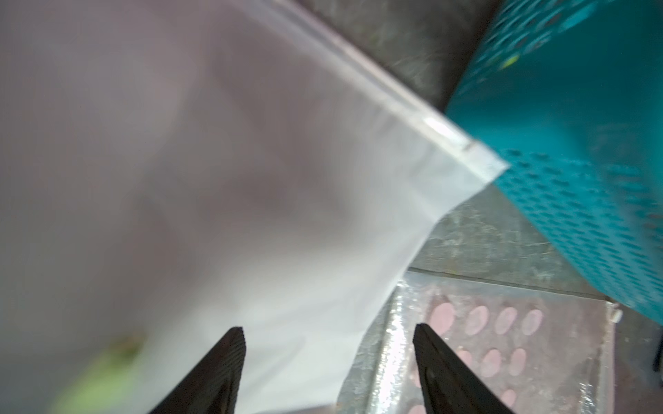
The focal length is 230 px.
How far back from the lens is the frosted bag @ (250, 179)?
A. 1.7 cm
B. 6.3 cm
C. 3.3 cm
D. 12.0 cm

D

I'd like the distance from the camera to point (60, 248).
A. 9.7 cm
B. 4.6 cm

A

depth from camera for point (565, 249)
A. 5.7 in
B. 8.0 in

B

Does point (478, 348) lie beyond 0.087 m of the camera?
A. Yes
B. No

A

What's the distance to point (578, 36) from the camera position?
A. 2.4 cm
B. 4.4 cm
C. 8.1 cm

C

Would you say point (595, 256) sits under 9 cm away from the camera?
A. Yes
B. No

B

